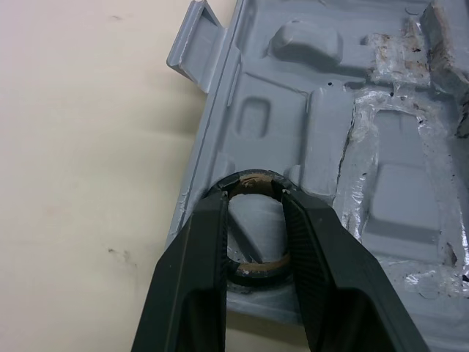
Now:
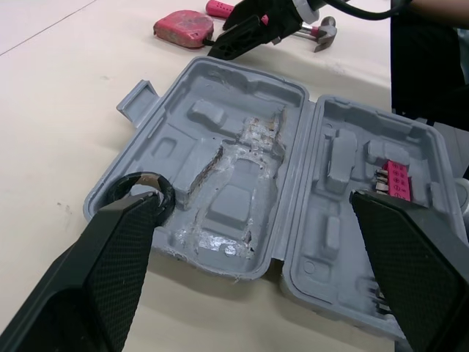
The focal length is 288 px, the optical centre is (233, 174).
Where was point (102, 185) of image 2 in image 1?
[185, 213]
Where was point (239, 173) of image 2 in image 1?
[389, 137]
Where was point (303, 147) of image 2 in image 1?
out of view
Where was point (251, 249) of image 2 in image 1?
[465, 278]
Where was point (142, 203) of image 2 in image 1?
on the gripper
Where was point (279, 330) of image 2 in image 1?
out of view
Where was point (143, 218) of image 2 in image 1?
on the gripper
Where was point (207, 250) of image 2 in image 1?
hidden
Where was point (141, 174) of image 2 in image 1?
[239, 176]
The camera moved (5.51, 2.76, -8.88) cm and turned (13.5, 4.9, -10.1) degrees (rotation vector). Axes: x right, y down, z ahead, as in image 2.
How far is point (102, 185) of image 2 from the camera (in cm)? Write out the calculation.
In image 1: (185, 213)
Lens distortion: small
Without the rotation = (185, 213) rotated by (-13.5, -4.9, 10.1) degrees = (143, 275)
Disparity in y = 275 - 185 = 90 px
Pixels from centre = 275 - 174 = 101 px
Depth = (focal length * move down - pixels from centre * move ahead) / disparity = (288 * 2.76 - 101 * (-8.88)) / 90 = (794.88 - (-896.88)) / 90 = 1691.76 / 90 = 18.8 cm
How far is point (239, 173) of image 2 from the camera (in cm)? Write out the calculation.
In image 1: (389, 137)
Lens distortion: small
Without the rotation = (389, 137) rotated by (-13.5, -4.9, 10.1) degrees = (358, 230)
Disparity in x = 358 - 239 = 119 px
Pixels from centre = 358 - 233 = 125 px
Depth = (focal length * move right - pixels from centre * move ahead) / disparity = (288 * 5.51 - 125 * (-8.88)) / 119 = (1586.88 - (-1110)) / 119 = 2696.88 / 119 = 22.7 cm
